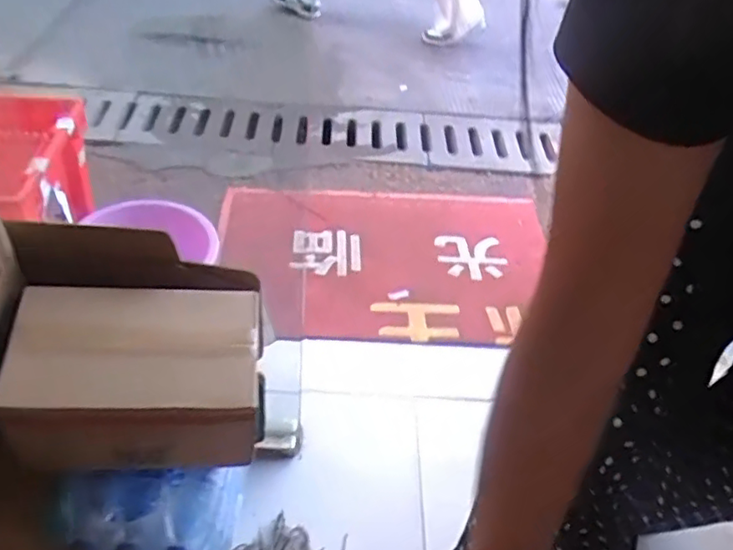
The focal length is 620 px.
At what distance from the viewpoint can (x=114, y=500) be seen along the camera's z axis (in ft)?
2.461

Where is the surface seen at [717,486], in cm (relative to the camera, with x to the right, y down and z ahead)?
(35.7, 21.6, 65.1)

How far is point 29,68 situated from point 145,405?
2.154 m

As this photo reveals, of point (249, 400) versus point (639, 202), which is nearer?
point (639, 202)

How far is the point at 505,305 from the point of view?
1619 millimetres

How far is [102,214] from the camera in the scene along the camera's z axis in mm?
1576

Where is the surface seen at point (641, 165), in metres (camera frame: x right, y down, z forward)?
(0.125, -0.050, 0.289)

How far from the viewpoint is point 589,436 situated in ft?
1.267

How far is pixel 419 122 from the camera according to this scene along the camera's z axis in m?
2.399

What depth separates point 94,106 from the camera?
2535 mm

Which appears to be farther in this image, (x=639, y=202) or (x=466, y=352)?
(x=466, y=352)

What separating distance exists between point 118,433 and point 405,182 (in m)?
1.565

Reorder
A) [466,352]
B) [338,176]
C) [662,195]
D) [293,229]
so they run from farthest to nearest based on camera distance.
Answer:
[338,176], [293,229], [466,352], [662,195]

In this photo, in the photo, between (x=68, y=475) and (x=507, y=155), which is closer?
(x=68, y=475)

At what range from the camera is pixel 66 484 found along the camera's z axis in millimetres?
725

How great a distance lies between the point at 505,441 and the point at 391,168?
1.829 meters

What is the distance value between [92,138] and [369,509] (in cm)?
161.7

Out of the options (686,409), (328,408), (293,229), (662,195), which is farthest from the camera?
(293,229)

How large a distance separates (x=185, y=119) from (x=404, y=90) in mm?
897

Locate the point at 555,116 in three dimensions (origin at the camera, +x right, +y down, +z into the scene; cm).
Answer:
(74.6, -62.6, 250.1)

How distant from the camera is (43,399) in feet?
2.016

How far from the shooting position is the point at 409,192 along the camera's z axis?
201.7cm

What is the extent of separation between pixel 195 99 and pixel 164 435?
87.78 inches
